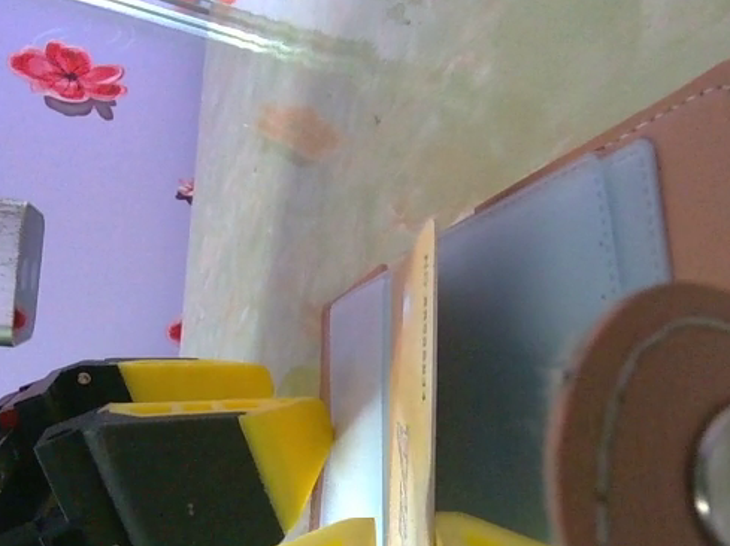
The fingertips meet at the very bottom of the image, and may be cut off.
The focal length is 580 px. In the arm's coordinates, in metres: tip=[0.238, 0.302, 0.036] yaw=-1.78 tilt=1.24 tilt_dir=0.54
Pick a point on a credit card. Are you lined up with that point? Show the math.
Credit card: pixel (412, 524)
Going straight down, the gripper lands at: (417, 542)
Offset right in the picture ≈ -0.003 m
Offset up in the picture ≈ 0.003 m
Picture right, in the arm's axes = (cos(yaw), sin(yaw)) = (cos(-1.78), sin(-1.78)) = (-0.208, -0.978)
Picture up, in the arm's axes = (-sin(yaw), cos(yaw)) = (0.978, -0.208)
Move = offset right · picture right + offset up · picture up = -0.003 · (-0.208, -0.978) + 0.003 · (0.978, -0.208) = (0.004, 0.002) m
Target = tip + move = (0.238, 0.302) + (0.004, 0.002) = (0.242, 0.304) m
Distance to move = √(0.004² + 0.002²) = 0.004 m
Lined up (within 0.02 m)? 0.004 < 0.02, so yes
